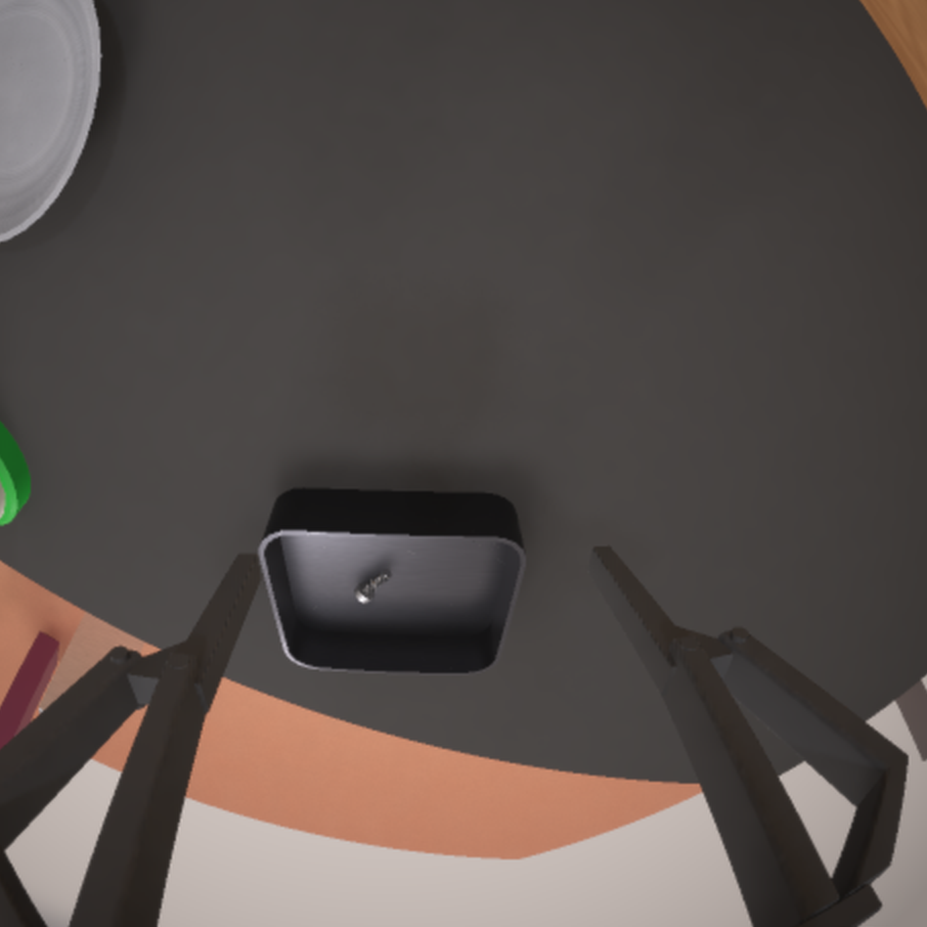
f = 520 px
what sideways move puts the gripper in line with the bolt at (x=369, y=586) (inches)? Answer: left by 0.9 inches
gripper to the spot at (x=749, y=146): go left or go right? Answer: right
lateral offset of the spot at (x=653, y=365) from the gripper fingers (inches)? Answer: right by 4.2 inches
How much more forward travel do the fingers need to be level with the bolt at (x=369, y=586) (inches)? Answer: 4.5 inches
